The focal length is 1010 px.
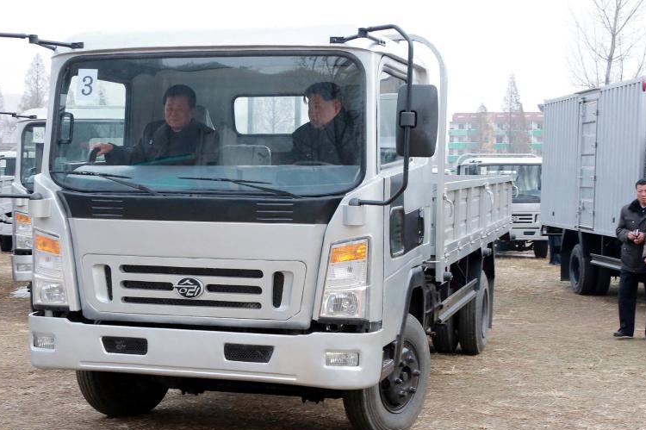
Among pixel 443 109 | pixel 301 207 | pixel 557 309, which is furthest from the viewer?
pixel 557 309

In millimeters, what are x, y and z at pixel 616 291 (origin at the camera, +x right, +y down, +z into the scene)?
(4708, 1232, 16300)

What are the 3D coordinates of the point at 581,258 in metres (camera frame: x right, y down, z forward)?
(3.93, 0.66, 15.41)

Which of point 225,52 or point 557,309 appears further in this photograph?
point 557,309

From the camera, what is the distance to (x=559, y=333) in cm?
1158

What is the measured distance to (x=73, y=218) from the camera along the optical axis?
585 centimetres

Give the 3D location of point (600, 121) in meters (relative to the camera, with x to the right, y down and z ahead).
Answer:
(3.98, -1.33, 14.60)

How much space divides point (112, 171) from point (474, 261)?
4.84 m

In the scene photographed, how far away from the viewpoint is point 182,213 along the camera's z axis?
5656 mm

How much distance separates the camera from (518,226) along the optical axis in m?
21.3

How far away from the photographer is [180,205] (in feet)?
18.6

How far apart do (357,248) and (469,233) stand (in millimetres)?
3577

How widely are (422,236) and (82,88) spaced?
2499mm

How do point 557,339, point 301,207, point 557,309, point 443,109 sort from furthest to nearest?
point 557,309
point 557,339
point 443,109
point 301,207

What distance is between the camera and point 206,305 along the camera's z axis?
5720 mm

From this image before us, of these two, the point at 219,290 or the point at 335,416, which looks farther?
the point at 335,416

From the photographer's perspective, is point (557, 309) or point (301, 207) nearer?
point (301, 207)

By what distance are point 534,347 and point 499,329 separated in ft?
4.27

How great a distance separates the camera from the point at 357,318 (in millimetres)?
5561

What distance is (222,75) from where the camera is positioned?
231 inches

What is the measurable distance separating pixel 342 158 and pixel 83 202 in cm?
153

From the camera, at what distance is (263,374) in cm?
559

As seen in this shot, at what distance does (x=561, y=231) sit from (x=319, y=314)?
11.8m
